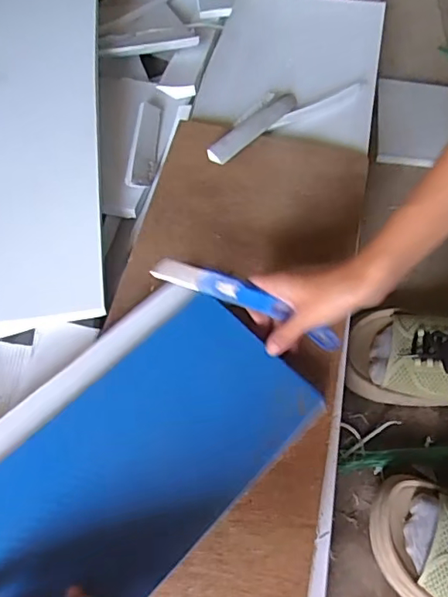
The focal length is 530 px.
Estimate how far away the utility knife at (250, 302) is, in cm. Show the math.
Edge pixels: (157, 263), (340, 342)
Real size across the view ≈ 17.8 cm
Size in the image = √((340 - 157)² + (342 - 263)²) = 199 px
Distance from the camera = focal length · real size / size in the image = 530 · 17.8 / 199 = 47.4 cm
